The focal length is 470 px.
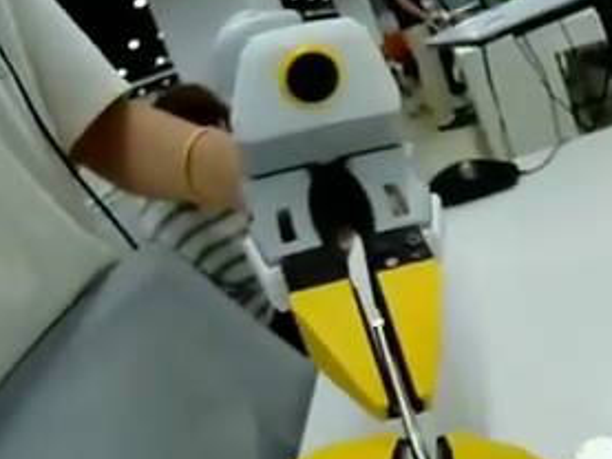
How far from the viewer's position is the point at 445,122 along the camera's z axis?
3643mm

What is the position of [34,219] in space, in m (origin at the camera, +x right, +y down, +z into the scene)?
(-0.181, -0.006, 0.271)

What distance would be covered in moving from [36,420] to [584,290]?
1.163ft

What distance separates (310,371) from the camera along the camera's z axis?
0.363 m

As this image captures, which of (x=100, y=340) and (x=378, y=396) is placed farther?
(x=100, y=340)

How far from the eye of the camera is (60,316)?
277mm

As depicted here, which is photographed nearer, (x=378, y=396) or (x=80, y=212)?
(x=378, y=396)

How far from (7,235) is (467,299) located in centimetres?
32.7

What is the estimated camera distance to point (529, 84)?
1741 mm

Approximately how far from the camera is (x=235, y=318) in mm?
350

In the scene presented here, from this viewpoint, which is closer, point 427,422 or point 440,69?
point 427,422

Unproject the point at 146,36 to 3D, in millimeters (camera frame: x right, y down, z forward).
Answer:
(-1908, -2156, 4847)

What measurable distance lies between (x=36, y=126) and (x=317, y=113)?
0.771 feet

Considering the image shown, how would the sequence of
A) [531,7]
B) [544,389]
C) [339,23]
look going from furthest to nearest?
1. [531,7]
2. [544,389]
3. [339,23]

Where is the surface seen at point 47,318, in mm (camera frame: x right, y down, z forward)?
(-168, 55, 263)

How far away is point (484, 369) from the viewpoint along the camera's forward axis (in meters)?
0.264

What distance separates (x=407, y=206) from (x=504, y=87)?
6.202 feet

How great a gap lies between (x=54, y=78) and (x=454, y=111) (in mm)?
3701

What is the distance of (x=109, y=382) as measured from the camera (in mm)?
257

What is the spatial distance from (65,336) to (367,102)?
0.227 metres

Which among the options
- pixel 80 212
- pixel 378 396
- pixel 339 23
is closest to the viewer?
pixel 378 396

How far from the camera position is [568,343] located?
0.801 feet

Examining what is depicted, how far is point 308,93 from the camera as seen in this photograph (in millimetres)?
191
